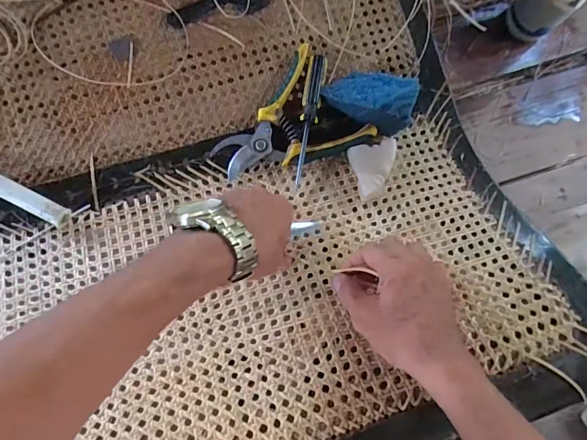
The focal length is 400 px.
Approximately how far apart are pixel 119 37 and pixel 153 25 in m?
0.041

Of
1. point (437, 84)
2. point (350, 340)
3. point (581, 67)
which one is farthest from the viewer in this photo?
point (581, 67)

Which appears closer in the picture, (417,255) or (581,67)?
(417,255)

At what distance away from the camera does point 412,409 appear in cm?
36.2

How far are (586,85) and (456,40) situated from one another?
0.491 m

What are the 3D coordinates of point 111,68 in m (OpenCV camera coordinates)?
(-0.213, -0.177, 0.473)

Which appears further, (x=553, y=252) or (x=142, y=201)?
(x=142, y=201)

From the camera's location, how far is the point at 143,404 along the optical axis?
0.368 m

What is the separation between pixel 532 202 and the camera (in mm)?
1319

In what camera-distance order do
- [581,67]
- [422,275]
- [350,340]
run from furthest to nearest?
[581,67] → [350,340] → [422,275]

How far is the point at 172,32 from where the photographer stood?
1.582 ft

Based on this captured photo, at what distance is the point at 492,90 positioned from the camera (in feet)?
4.466

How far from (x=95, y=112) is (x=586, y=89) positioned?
1.601 meters

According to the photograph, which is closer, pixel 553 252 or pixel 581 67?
pixel 553 252

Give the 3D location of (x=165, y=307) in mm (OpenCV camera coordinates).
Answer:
(-81, 56, 257)

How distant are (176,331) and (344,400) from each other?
0.570 feet

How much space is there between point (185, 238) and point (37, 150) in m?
0.290

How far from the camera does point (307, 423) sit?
0.355m

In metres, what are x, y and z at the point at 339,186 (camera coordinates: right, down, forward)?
(0.055, -0.040, 0.479)

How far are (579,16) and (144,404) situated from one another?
5.935ft

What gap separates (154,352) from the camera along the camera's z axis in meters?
0.389

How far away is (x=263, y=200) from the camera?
0.352m

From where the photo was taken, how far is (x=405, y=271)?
1.143 feet
